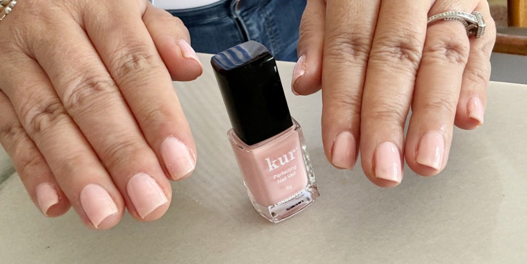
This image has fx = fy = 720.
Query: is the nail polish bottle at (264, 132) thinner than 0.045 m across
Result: yep
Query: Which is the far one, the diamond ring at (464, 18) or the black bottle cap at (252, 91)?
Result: The diamond ring is deeper.
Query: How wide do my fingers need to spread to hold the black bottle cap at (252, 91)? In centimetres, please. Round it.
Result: Roughly 2 cm.
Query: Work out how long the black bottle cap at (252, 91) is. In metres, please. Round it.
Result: Looks like 0.03 m.
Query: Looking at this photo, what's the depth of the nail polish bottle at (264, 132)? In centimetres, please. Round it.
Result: It's 27 cm away.
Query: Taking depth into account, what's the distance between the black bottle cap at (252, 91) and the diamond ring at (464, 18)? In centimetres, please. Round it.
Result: Just about 10 cm.
